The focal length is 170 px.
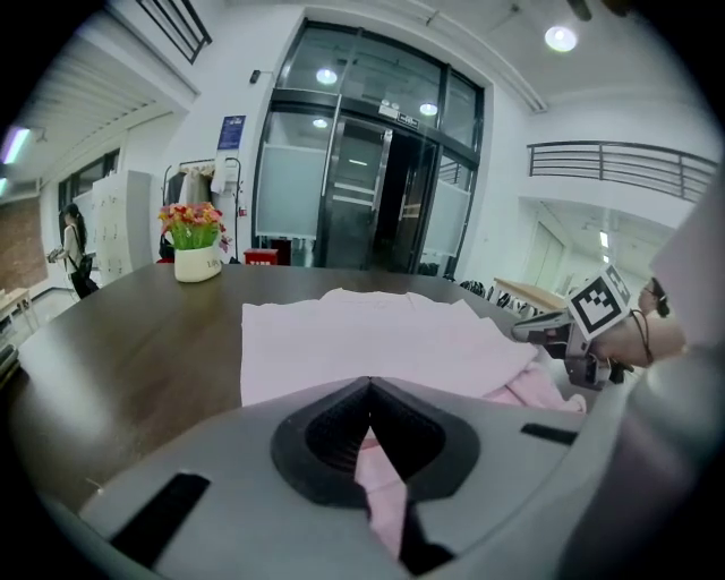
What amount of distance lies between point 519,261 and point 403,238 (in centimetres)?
294.2

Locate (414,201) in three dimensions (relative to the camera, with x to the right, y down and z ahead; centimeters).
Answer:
(83.4, -159.5, 270.5)

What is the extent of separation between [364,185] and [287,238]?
1.340 meters

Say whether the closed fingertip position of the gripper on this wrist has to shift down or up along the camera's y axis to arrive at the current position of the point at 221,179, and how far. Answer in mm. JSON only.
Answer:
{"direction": "up", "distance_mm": 1240}

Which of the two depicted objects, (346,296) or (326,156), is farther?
(326,156)

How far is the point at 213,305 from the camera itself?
246mm

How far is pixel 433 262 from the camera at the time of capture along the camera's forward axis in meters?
3.149

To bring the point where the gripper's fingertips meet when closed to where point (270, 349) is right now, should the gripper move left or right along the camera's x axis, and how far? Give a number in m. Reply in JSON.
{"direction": "left", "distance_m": 0.122}

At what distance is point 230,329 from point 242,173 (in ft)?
7.499

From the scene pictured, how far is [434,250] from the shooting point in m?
2.968

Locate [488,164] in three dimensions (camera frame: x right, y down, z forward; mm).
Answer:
(2123, -2220, 2166)

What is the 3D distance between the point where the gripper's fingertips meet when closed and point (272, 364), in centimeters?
12.4

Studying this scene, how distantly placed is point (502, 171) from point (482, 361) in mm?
3864

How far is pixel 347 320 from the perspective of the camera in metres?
0.276

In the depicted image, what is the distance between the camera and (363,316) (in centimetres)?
29.5

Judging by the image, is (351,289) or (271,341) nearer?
(271,341)

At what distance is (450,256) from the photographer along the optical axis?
3173mm

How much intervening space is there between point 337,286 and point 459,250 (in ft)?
10.696

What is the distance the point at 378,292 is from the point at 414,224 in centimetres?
270.3

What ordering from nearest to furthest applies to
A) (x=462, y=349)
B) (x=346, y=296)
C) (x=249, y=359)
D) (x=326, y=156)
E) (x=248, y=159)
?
(x=249, y=359) → (x=462, y=349) → (x=346, y=296) → (x=248, y=159) → (x=326, y=156)

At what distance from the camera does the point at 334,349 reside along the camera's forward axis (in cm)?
20.7

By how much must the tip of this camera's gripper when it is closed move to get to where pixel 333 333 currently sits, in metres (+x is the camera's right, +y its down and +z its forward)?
(-0.053, 0.004, 0.126)

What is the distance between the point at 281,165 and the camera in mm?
1835

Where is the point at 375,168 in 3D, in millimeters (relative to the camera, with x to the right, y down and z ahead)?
(137, -1778, 2121)

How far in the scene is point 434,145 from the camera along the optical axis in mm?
2099

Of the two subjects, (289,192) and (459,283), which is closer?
(289,192)

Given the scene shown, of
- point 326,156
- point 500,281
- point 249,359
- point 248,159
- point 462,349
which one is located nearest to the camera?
point 249,359
